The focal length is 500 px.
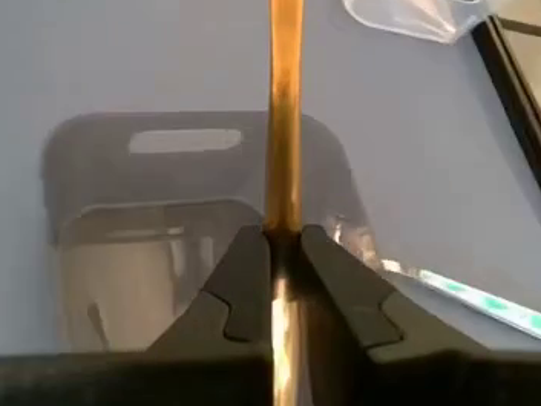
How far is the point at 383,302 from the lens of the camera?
0.246ft

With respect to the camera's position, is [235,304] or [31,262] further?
[31,262]

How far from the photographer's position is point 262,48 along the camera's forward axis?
1.202 ft

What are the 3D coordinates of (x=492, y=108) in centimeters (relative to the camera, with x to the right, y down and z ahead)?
(19.1, -8.3, 44.7)

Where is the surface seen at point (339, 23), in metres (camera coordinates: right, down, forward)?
(0.056, -0.149, 0.413)

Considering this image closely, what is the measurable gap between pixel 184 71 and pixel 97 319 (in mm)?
171

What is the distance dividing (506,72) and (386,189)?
0.623 feet

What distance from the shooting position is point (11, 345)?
223mm

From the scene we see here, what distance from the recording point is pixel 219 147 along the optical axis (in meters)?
0.247

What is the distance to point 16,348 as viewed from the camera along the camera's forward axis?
22.3 centimetres

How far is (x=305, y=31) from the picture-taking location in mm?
392

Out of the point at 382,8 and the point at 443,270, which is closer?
the point at 443,270

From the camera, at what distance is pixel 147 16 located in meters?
0.336

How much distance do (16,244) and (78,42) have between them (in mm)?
139

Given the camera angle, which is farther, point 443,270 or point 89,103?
point 443,270

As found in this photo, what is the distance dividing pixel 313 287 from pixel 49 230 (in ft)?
0.671

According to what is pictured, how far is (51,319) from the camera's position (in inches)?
9.22
